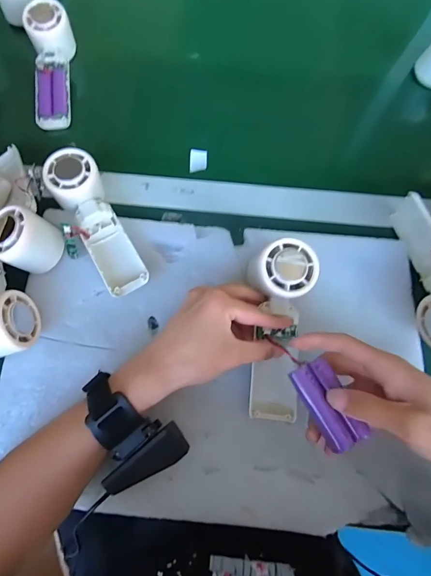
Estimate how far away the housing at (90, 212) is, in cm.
38.4
